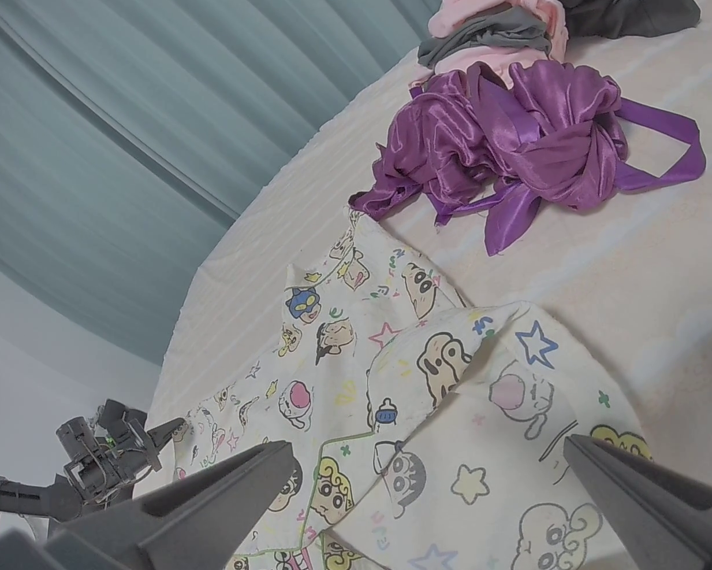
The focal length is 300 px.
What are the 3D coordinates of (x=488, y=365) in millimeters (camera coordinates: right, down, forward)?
(76, 47, 159)

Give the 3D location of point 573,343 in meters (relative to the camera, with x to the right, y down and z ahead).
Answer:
(0.098, 0.027, 0.111)

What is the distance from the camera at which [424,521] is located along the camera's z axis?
0.14m

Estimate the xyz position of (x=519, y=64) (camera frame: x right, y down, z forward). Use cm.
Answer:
(12.0, -17.8, 18.1)

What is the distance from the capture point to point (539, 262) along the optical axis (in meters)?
0.17

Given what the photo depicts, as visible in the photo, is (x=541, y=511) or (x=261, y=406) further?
(x=261, y=406)

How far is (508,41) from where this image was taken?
9.13 inches

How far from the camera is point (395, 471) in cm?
16.9

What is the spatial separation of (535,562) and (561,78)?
29.3 cm

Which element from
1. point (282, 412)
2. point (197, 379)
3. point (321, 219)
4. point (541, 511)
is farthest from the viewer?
point (197, 379)

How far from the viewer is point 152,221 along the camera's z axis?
1513 mm

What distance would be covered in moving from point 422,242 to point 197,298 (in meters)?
1.02

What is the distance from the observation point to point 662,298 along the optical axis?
4.06 inches

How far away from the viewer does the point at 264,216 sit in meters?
0.88

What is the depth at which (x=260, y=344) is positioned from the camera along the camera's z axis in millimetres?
433

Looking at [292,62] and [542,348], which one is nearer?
[542,348]

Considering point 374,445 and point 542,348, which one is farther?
point 374,445

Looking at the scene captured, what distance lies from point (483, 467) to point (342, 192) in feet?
1.48

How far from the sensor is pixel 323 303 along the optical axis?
13.26 inches

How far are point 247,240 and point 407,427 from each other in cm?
82.0

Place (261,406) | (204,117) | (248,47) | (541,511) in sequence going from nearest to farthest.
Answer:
1. (541,511)
2. (261,406)
3. (248,47)
4. (204,117)

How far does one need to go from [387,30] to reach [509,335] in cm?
141.9

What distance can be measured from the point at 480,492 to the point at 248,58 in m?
1.53
